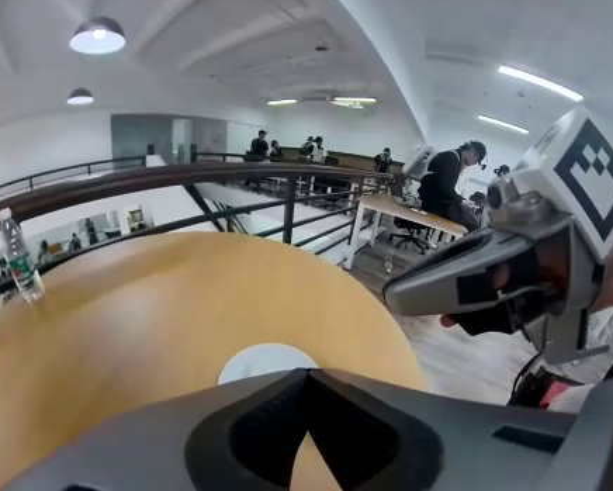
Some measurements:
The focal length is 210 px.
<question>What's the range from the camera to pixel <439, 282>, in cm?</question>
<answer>Around 13.1 cm</answer>
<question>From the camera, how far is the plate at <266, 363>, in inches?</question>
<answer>Around 11.5 in</answer>
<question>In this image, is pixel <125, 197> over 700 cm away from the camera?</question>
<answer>No</answer>
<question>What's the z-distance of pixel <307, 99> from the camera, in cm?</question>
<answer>Around 600.9 cm</answer>
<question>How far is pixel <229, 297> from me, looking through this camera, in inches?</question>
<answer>Around 17.1 in</answer>
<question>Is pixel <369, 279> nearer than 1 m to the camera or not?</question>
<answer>No</answer>
